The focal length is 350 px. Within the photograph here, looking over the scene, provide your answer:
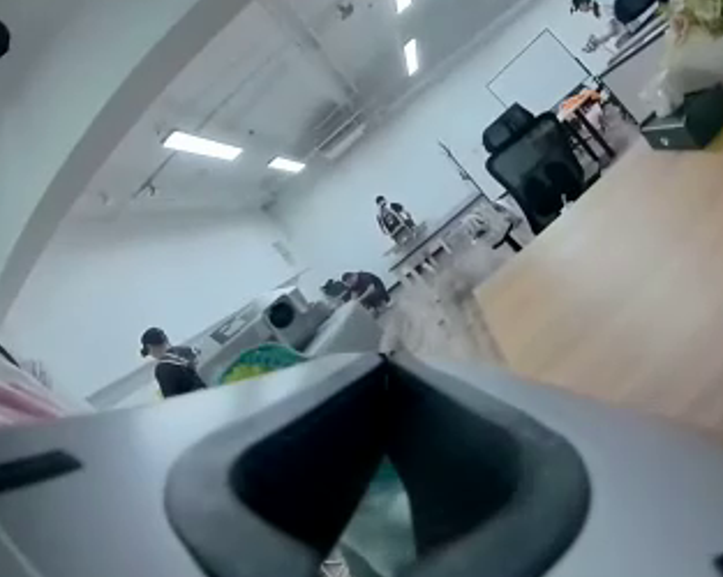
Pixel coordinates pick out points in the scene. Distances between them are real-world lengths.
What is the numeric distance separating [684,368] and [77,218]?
14.949ft

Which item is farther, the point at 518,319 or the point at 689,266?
the point at 518,319

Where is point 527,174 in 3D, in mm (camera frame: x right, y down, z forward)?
(937, -602, 1740)

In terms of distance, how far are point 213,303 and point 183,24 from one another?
142.68 inches

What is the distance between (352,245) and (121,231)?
3141mm

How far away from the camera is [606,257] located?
59.4cm

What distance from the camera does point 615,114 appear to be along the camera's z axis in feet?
10.713

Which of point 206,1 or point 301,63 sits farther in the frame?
point 301,63

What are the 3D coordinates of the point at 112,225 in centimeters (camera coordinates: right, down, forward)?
(-290.7, -56.8, 359.6)

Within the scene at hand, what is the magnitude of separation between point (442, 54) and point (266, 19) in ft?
9.947

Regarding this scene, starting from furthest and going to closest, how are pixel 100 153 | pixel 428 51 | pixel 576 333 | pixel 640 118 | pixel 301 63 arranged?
pixel 428 51 → pixel 301 63 → pixel 100 153 → pixel 640 118 → pixel 576 333

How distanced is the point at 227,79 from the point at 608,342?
12.889 ft

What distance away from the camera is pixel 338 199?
17.164ft

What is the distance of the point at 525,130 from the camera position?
1.649 metres

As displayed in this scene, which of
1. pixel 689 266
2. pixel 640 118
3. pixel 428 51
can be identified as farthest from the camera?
pixel 428 51

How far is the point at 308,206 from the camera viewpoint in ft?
17.585

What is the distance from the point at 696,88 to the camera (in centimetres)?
52.8

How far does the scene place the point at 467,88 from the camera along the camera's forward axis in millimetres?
4360

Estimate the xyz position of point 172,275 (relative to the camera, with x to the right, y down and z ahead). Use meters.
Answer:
(-2.241, -0.060, 3.972)

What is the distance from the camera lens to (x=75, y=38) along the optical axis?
100.2 cm

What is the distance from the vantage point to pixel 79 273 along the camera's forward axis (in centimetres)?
309.1

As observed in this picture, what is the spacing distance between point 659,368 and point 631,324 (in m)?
0.104

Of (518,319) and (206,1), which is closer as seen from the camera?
(518,319)
